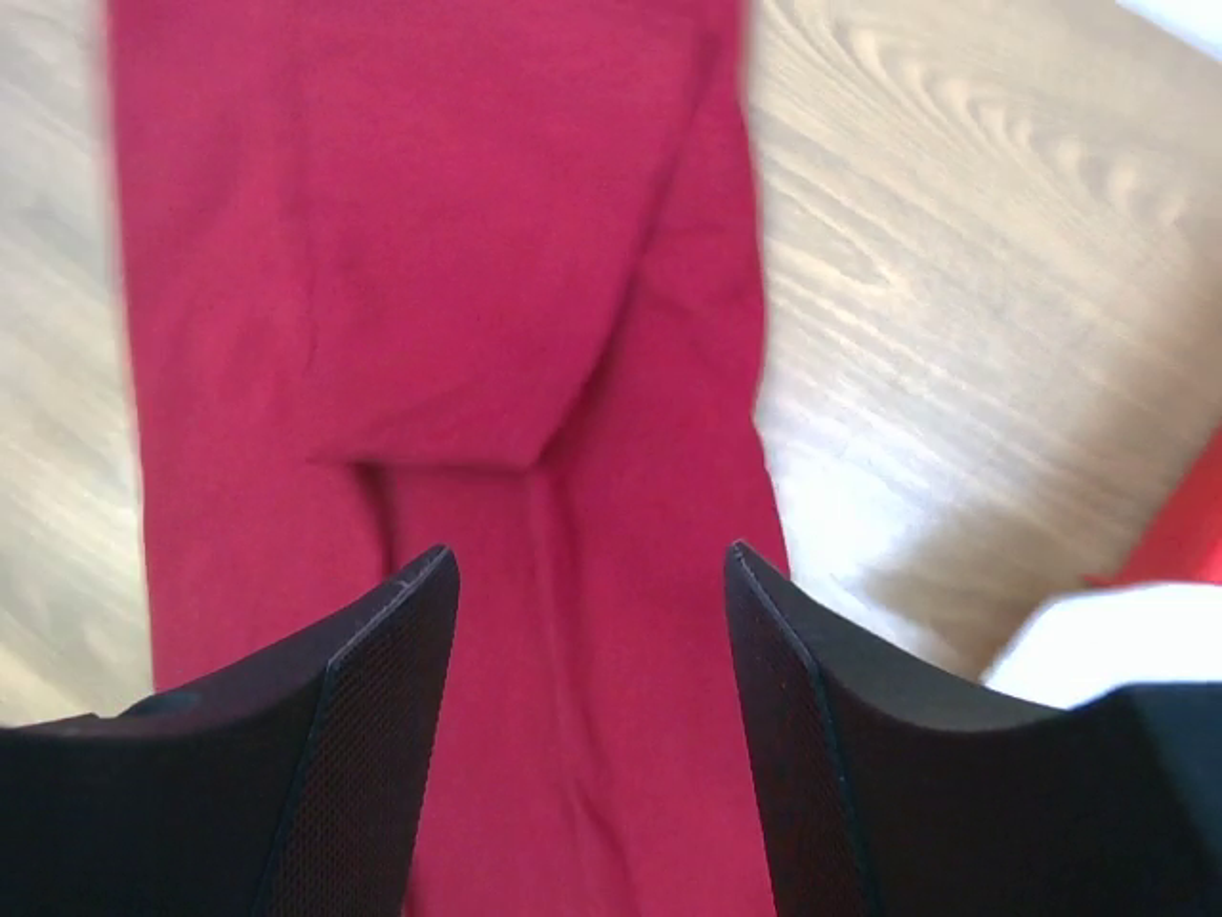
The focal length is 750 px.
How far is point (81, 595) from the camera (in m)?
0.331
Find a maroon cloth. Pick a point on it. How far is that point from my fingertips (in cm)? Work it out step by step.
Where the fingertips would meet: at (585, 562), depth ≈ 14.9 cm
Maroon cloth: at (443, 262), depth ≈ 30.1 cm
Ahead = object depth − fingertip depth = 30.1 − 14.9 = 15.2 cm
Right of the fingertips ≈ -6.3 cm
Down from the fingertips ≈ -10.0 cm
Total distance = √(ahead² + right² + down²) = √(15.2² + (-6.3)² + (-10.0)²) = 19.3 cm
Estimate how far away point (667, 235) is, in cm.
29.0
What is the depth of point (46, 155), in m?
0.328
